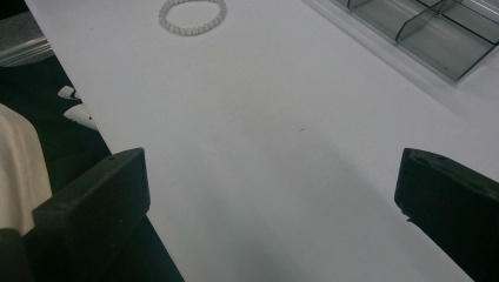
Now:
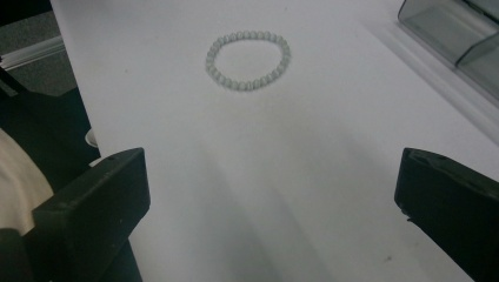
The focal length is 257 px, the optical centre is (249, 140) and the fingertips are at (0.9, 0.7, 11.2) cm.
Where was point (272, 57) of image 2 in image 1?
[212, 11]
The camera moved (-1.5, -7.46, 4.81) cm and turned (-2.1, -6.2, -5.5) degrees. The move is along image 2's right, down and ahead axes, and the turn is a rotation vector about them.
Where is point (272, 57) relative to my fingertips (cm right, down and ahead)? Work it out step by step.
Same point in image 1: (212, 11)
Lens distortion: small
Without the rotation = (212, 11) rotated by (2.1, 6.2, 5.5) degrees = (253, -2)
Disparity in y = -2 - 57 = -59 px
Pixels from centre = -2 - 140 = -142 px
Depth = (focal length · move down - pixels from centre · move ahead) / disparity = (257 · (-7.46) - (-142) · 4.81) / (-59) = (-1917.22 - (-683.02)) / (-59) = -1234.2 / (-59) = 20.9 cm
Right of the camera = (x - centre x) · depth / focal length = (272 - 249) · 20.9 / 257 = 1.9 cm
Down from the camera = (y - centre y) · depth / focal length = (57 - 140) · 20.9 / 257 = -6.7 cm
From the fingertips = (right, down, depth) - fingertips = (1.9, -6.7, 20.9) - (0.9, 0.7, 11.2) = (1.0, -7.4, 9.7) cm
Between the fingers? no
